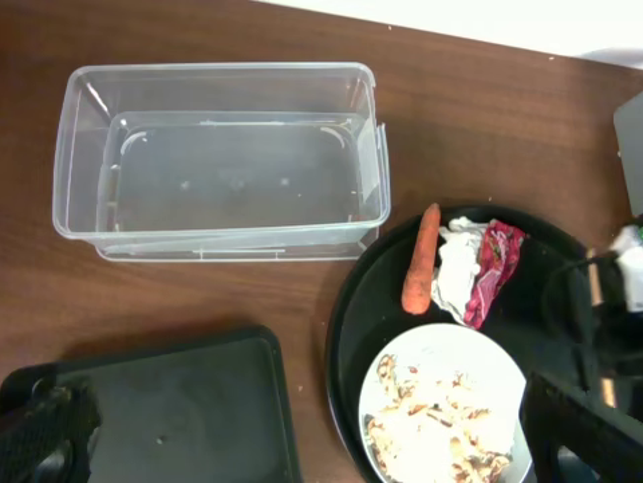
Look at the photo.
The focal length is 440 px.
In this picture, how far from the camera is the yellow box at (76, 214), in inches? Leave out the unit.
Not in the image.

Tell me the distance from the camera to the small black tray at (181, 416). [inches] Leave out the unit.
17.5

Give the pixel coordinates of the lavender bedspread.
Not in the image.

